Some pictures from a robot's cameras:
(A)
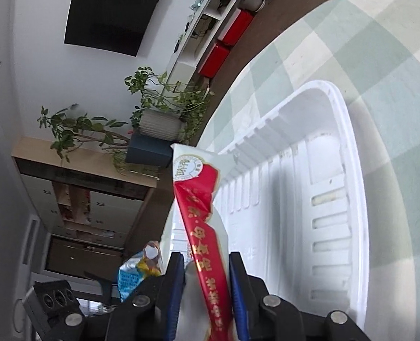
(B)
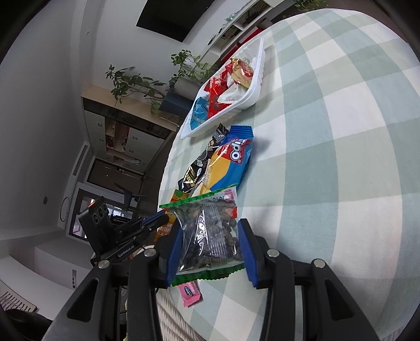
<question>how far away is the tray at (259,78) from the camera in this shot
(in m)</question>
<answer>0.18</answer>
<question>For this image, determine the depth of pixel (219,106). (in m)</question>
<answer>0.28</answer>
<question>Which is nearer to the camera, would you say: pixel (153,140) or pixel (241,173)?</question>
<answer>pixel (241,173)</answer>
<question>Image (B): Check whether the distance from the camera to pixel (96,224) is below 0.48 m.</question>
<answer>yep</answer>
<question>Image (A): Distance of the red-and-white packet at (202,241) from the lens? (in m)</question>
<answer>0.10</answer>
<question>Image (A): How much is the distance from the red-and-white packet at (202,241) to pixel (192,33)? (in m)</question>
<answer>2.15</answer>
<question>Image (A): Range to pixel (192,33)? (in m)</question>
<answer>1.80</answer>
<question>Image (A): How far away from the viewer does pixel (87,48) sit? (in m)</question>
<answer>1.84</answer>
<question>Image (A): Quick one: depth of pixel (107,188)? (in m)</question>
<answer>3.41</answer>
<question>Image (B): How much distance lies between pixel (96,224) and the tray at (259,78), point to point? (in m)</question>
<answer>0.32</answer>
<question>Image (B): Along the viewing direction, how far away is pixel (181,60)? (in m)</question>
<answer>1.74</answer>
